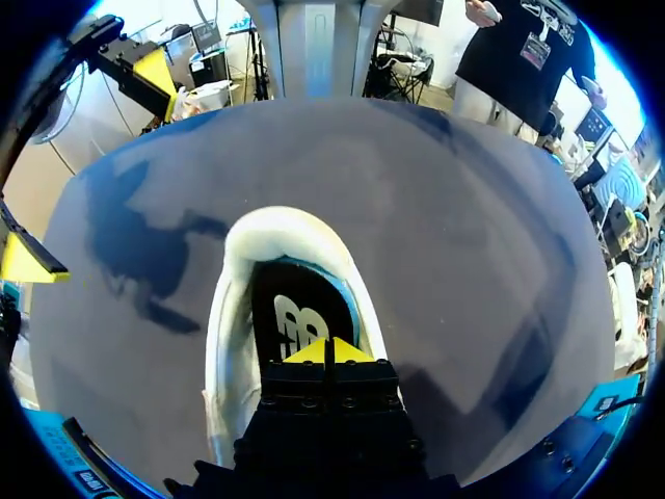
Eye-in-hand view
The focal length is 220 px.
Can you tell how far the point at <356, 92> is from the camera? Tell me briefly.

Close to 626 mm.

What's the 3D distance the point at <182, 301> to the point at <356, 92>? Tell me briefly.

That's roughly 809 mm.

How far off is the point at <278, 396> from whoever took this picture? Tell me briefly.

Around 67 mm.

So which is further, the point at <191, 342> or the point at <275, 129>? Tell me briefly.

I think the point at <275, 129>.

What's the as-the-crow-flies distance from the point at <450, 98> to the point at <275, 129>? Tell me briefly.

Roughly 2914 mm.

The point at <278, 396> from the point at <191, 342>, distance? Tell me briefly.

It comes to 148 mm.

Is it the case that the point at <450, 98> is closer to the camera than the point at <289, 305>?

No.

